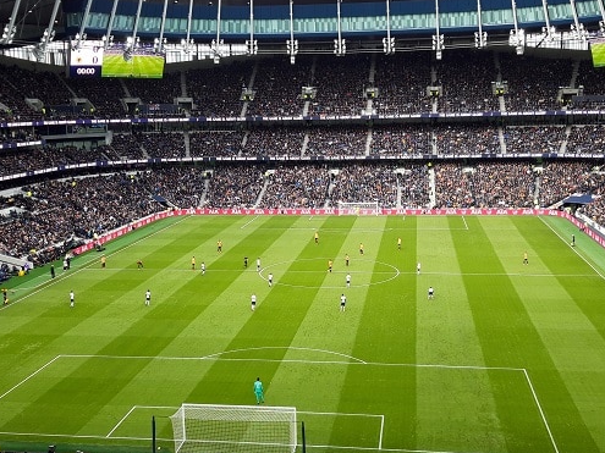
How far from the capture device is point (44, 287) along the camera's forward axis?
44.1m

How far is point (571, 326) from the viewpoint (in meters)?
33.6

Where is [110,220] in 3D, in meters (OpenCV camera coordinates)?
(-16.81, -0.53, 62.98)

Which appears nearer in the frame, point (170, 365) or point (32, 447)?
point (32, 447)

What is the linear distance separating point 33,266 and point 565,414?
37565 millimetres

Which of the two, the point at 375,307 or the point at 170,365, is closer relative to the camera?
the point at 170,365

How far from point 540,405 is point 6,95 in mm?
62578

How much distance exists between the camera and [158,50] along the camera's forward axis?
70932mm

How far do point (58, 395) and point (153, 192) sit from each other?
49.3m

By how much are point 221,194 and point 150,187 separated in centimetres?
751

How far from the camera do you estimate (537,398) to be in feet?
84.6

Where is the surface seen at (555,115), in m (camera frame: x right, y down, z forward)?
(27.56, -12.10, 77.63)

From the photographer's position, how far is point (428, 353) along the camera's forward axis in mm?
30516

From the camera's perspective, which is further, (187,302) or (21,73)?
(21,73)

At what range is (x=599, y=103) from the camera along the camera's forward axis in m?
76.8

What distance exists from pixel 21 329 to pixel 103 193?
1363 inches

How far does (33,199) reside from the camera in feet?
204

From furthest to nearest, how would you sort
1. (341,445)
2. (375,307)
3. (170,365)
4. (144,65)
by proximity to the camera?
1. (144,65)
2. (375,307)
3. (170,365)
4. (341,445)

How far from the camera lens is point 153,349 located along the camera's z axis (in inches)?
1259

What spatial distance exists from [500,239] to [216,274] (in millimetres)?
23061

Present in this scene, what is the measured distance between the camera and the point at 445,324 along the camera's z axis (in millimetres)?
34534

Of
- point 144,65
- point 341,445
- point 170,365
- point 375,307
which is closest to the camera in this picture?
point 341,445

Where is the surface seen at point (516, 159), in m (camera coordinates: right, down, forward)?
(23.15, -7.26, 77.14)
